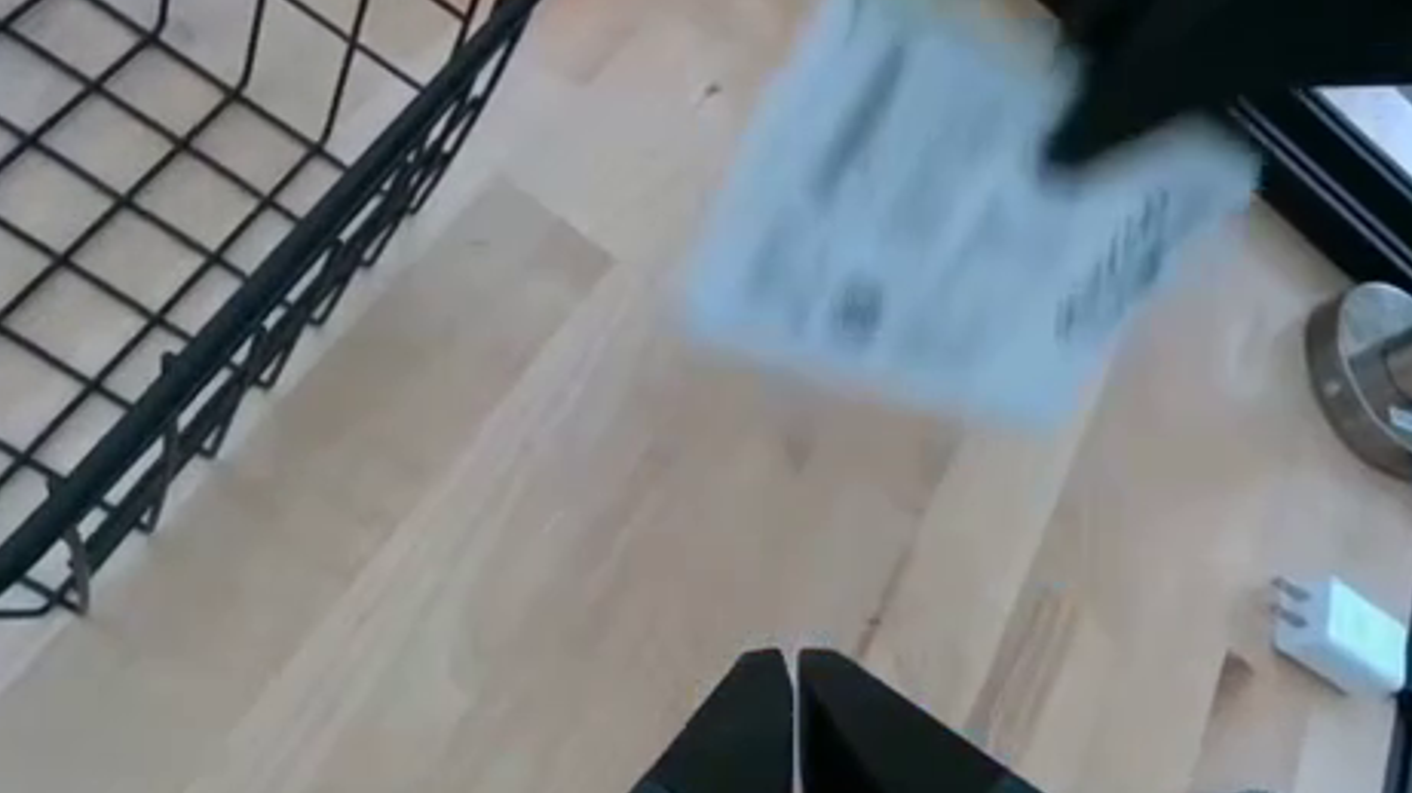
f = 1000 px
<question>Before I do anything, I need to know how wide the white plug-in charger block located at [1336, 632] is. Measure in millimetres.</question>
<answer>A grasp on the white plug-in charger block located at [1336, 632] requires a jaw opening of about 36 millimetres.</answer>
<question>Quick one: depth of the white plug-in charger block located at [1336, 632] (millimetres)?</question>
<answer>The white plug-in charger block located at [1336, 632] appears at a camera distance of 390 millimetres.</answer>
